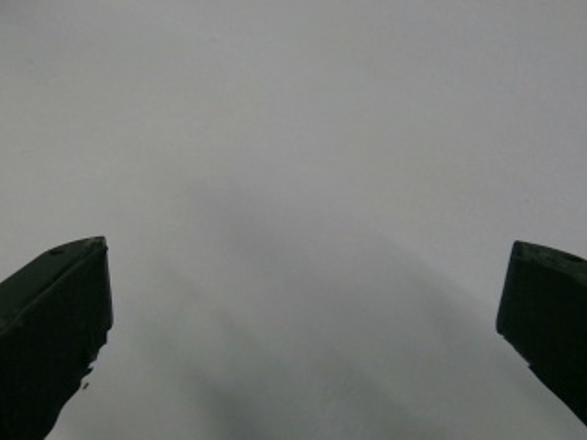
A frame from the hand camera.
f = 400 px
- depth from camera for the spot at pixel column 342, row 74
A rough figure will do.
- 0.23m
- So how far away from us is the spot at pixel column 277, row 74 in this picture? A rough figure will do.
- 0.22m
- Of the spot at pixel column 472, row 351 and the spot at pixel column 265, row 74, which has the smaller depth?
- the spot at pixel column 472, row 351
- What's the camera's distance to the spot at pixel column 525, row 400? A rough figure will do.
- 0.13m
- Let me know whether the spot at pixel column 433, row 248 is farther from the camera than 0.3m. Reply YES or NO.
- NO
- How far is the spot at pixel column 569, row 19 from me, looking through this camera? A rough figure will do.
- 0.28m
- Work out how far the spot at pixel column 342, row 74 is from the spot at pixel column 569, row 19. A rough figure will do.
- 0.17m
